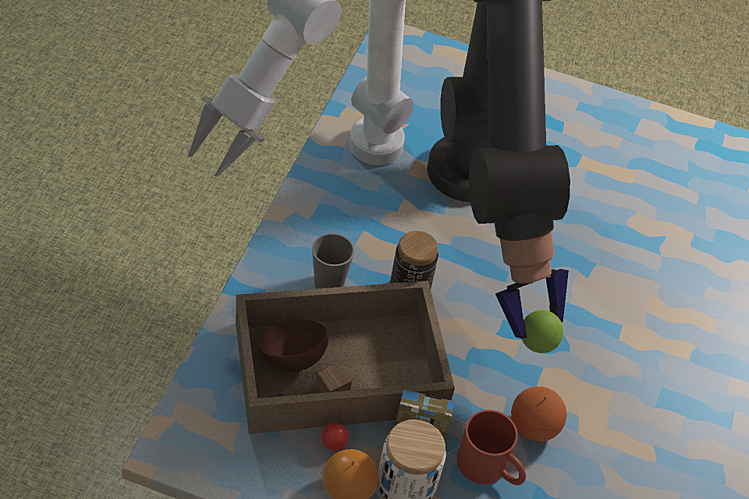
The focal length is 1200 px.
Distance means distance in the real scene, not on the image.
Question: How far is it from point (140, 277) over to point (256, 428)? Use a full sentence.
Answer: A straight line from point (140, 277) to point (256, 428) would be 124 cm long.

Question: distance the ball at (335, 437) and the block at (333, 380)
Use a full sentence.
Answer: As the crow flies, the ball at (335, 437) to the block at (333, 380) is 9 cm.

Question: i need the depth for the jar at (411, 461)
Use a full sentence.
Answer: The distance from the camera to the jar at (411, 461) is 163 cm.

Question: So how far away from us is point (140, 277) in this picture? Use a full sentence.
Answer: The photo places point (140, 277) at a depth of 291 cm.

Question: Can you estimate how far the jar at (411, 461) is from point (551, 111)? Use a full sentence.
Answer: The direct distance between point (551, 111) and the jar at (411, 461) works out to 89 cm.

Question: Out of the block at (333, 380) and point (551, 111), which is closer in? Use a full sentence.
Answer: Of the block at (333, 380) and point (551, 111), the one in front from the camera's view is the block at (333, 380).

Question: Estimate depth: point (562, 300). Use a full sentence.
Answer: Along the camera's viewing axis, point (562, 300) is 177 cm out.

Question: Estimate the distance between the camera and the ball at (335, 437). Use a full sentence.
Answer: The z-distance from the camera to the ball at (335, 437) is 172 cm.

